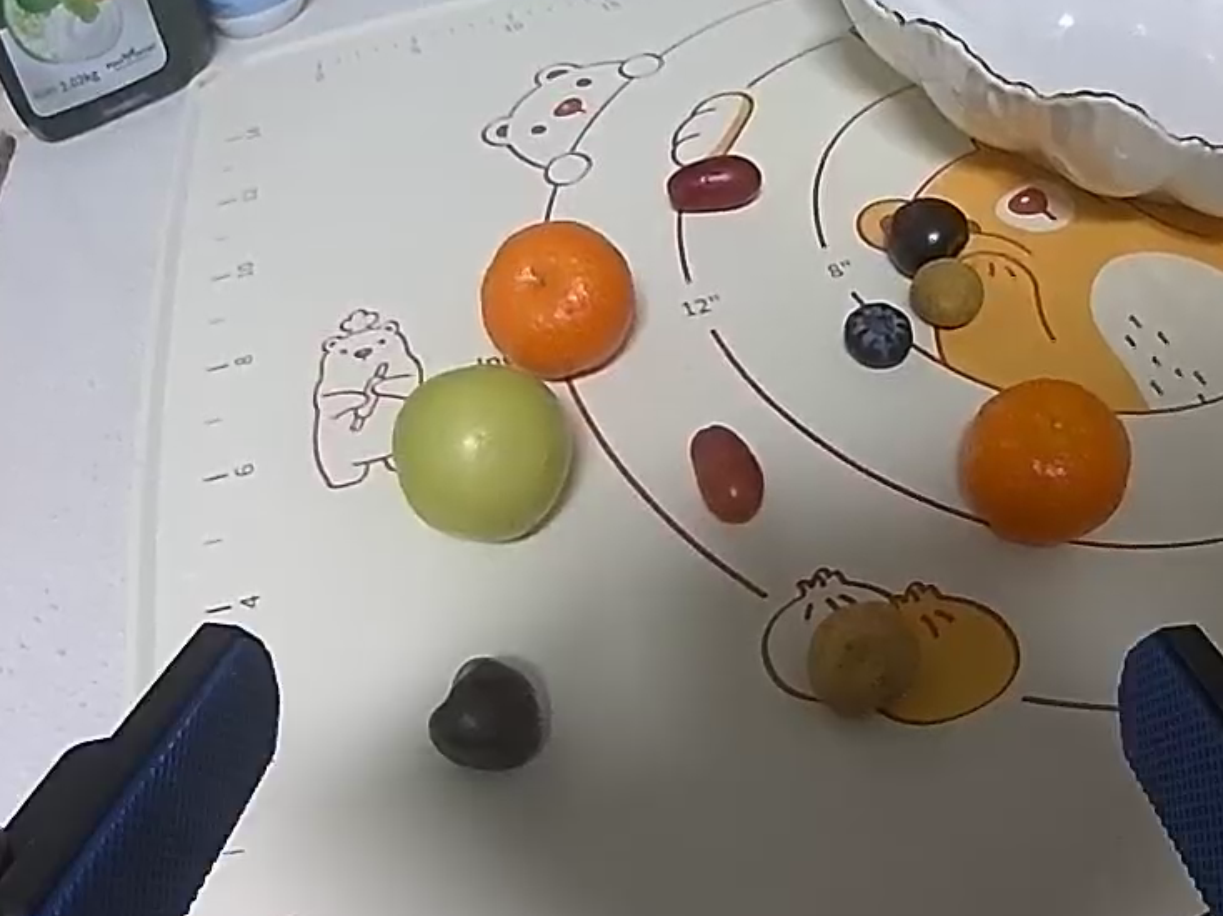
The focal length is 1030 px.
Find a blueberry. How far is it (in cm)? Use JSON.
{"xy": [878, 335], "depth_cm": 31.4}
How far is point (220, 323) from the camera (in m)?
0.354
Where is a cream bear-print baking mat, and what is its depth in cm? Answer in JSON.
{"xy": [878, 810], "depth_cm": 22.6}
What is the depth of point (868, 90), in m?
0.431
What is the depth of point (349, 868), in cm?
21.9
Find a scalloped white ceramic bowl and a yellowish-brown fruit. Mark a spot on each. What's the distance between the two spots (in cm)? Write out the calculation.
Scalloped white ceramic bowl: at (1145, 27), depth ~ 45.1 cm
Yellowish-brown fruit: at (862, 660), depth ~ 23.4 cm
Difference across the image ~ 29.1 cm
Depth difference = 45.1 - 23.4 = 21.7 cm
Distance = sqrt(difference across the image**2 + depth difference**2) = sqrt(29.1**2 + 21.7**2) = 36.3 cm
